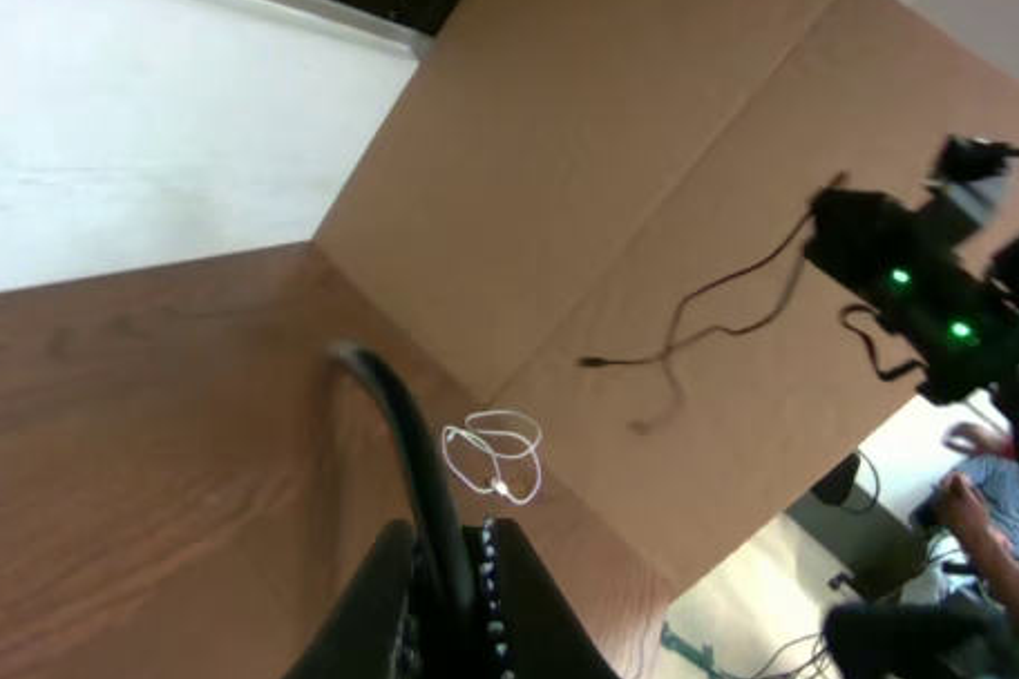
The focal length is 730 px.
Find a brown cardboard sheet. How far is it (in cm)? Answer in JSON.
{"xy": [642, 1], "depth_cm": 93.8}
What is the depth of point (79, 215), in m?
0.758
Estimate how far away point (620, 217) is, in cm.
101.4
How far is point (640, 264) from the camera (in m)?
1.016
